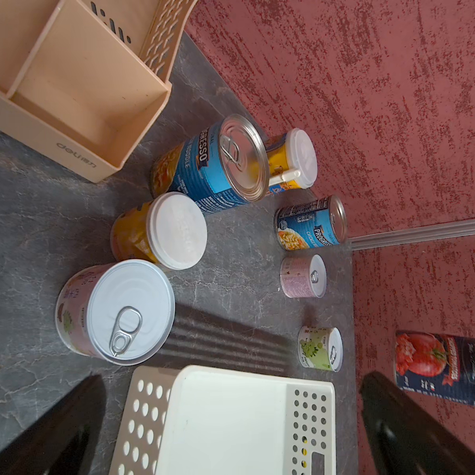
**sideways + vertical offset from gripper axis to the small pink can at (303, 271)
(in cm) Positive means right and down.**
(12.9, 18.7)

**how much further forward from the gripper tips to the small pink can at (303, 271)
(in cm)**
34.6

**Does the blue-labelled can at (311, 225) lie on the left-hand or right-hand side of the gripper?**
right

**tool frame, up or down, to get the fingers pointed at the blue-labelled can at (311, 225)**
down

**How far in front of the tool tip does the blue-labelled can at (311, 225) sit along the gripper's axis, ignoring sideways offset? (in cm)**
37.2

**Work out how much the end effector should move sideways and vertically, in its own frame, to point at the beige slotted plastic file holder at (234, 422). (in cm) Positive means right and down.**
(0.2, 28.4)

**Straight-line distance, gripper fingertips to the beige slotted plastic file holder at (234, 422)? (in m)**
0.322

